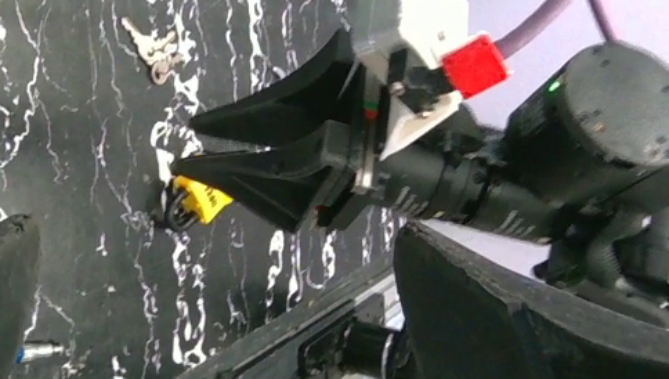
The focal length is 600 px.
Query: In terms of depth, which comes first from the camera: point (10, 154) or point (188, 249)?
Result: It's point (10, 154).
Query: Find the depth of point (636, 54).
Result: It's roughly 27.3 cm from the lens.
Query: what's the gap in depth from point (665, 321) to point (159, 111)
Result: by 13.4 cm
Query: For this photo, is point (231, 79) or point (14, 119) closer to the camera?
Result: Point (14, 119) is nearer.
